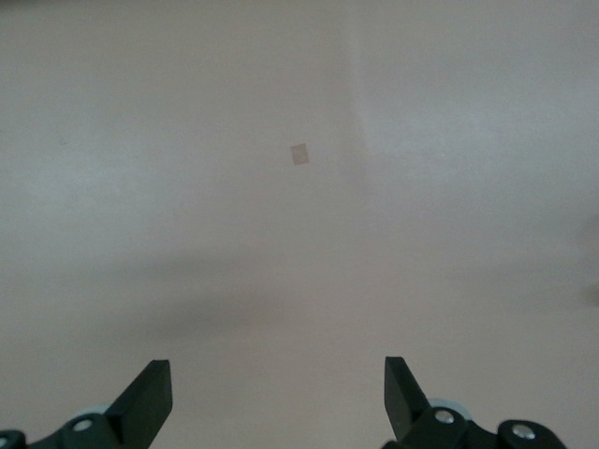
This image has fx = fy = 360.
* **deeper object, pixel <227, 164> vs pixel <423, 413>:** pixel <227, 164>
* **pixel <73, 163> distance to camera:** 55.9 cm
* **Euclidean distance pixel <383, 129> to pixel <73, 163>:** 48.0 cm
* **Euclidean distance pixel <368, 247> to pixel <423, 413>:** 45.9 cm
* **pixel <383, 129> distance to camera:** 54.5 cm
